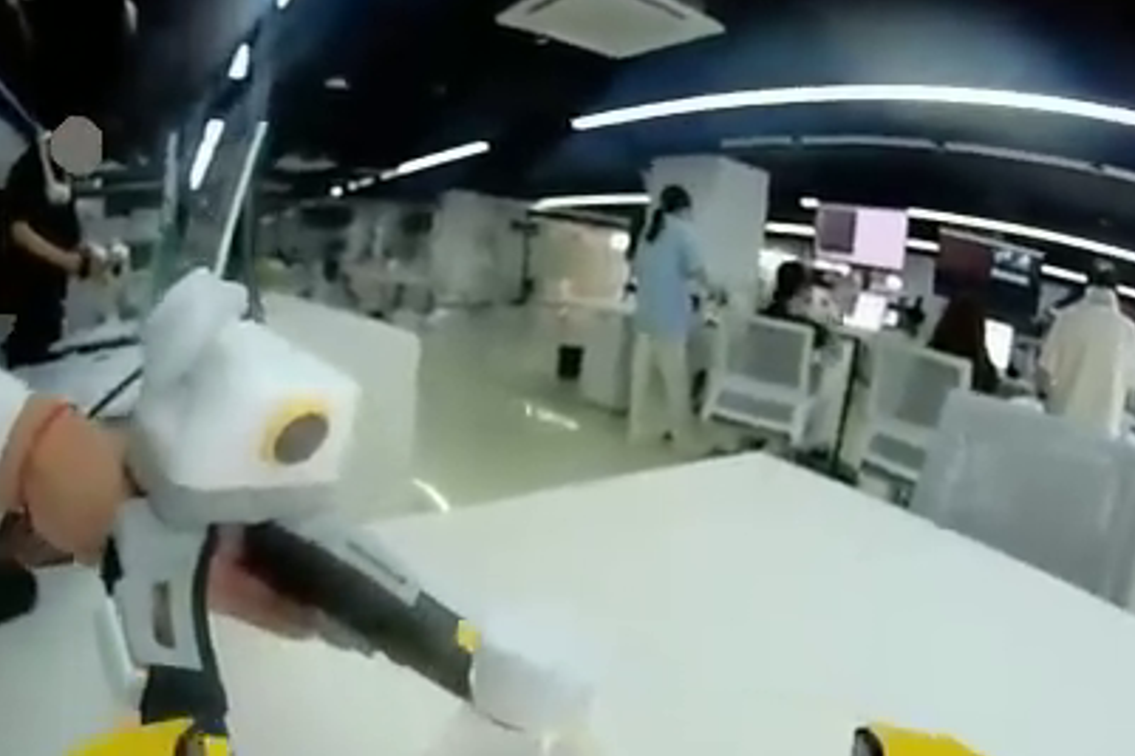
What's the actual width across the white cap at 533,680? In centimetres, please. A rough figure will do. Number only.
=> 3
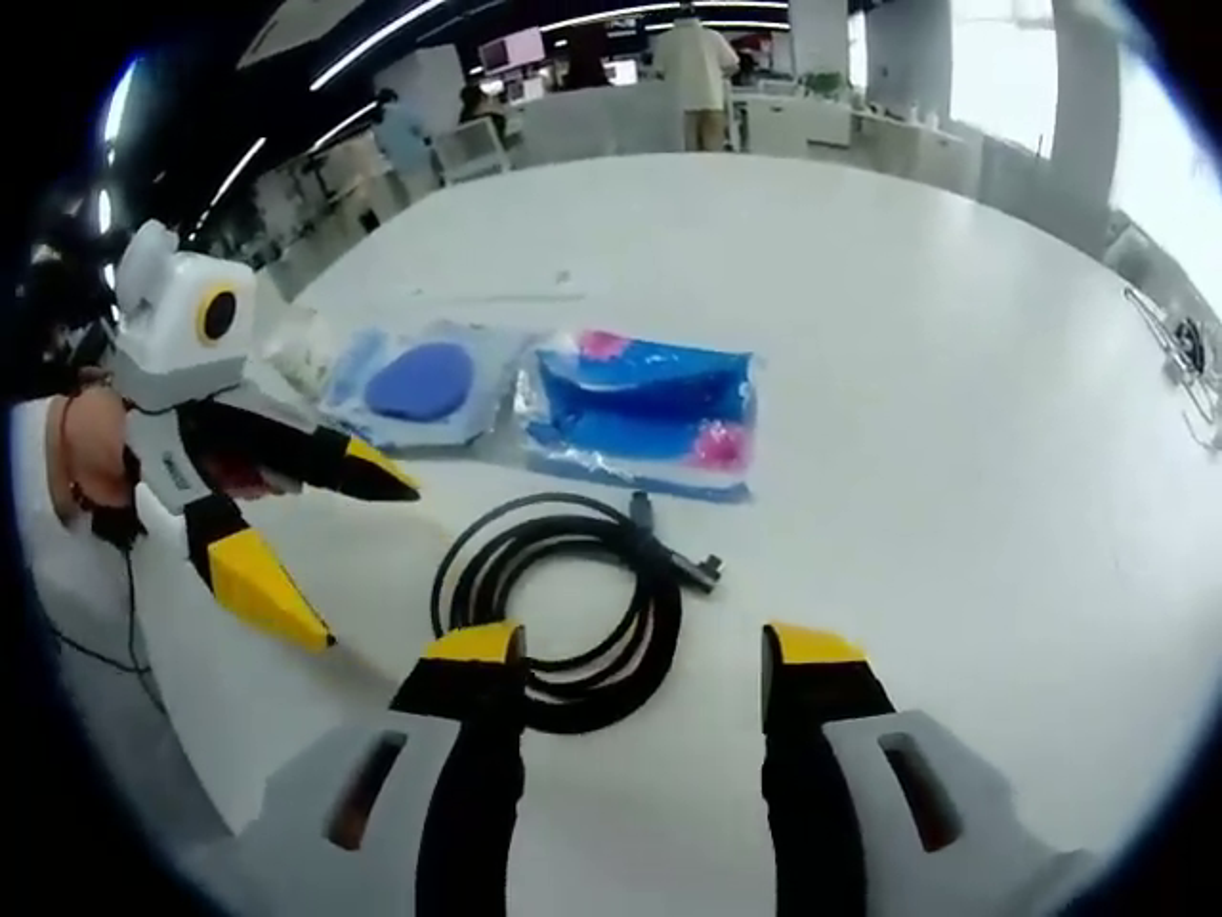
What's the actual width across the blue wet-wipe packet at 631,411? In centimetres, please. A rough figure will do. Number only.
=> 14
